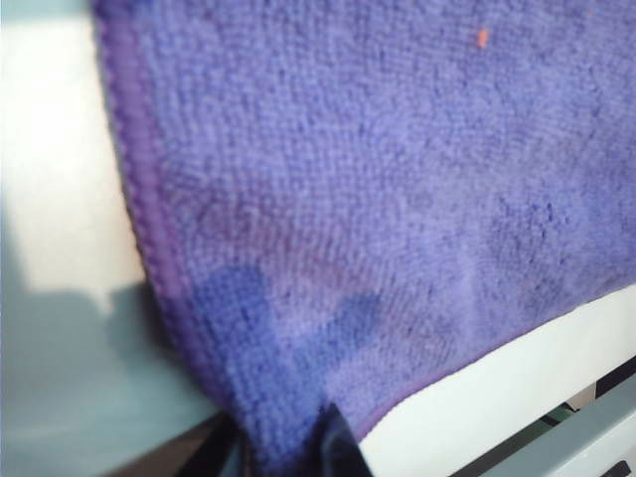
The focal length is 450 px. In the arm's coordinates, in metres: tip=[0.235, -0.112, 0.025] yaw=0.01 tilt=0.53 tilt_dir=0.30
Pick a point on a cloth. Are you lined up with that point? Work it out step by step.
Cloth: at (379, 188)
Going straight down, the gripper lands at: (282, 420)
Gap right in the image ≈ 0.022 m
Gap up in the image ≈ 0.048 m
Image right, in the arm's axes = (cos(yaw), sin(yaw)) = (cos(0.01), sin(0.01)) = (1.000, 0.010)
Image up, in the arm's axes = (-sin(yaw), cos(yaw)) = (-0.010, 1.000)
Move = gap right × image right + gap up × image up = 0.022 × (1.000, 0.010) + 0.048 × (-0.010, 1.000) = (0.022, 0.048) m
Target = tip + move = (0.235, -0.112) + (0.022, 0.048) = (0.257, -0.064) m
Length of the move = √(0.022² + 0.048²) = 0.053 m
Lined up (within 0.02 m)? 0.053 ≥ 0.02, so no
